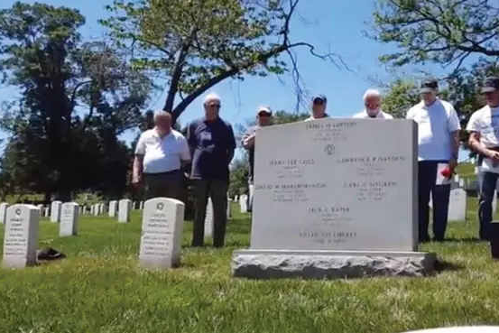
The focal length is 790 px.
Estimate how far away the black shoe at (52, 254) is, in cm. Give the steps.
Opposite edges: (36, 255), (65, 255)
Real span across the line of sight ≈ 32.8 cm
Span in the image = 65 − 36 = 29 px
Depth = focal length × real span / span in the image = 790 × 32.8 / 29 = 893.5 cm
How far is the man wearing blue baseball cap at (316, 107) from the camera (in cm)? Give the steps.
Opposite edges: (317, 94), (317, 119)
Real span across the line of sight ≈ 27.1 cm
Span in the image = 119 − 94 = 25 px
Depth = focal length × real span / span in the image = 790 × 27.1 / 25 = 856.4 cm
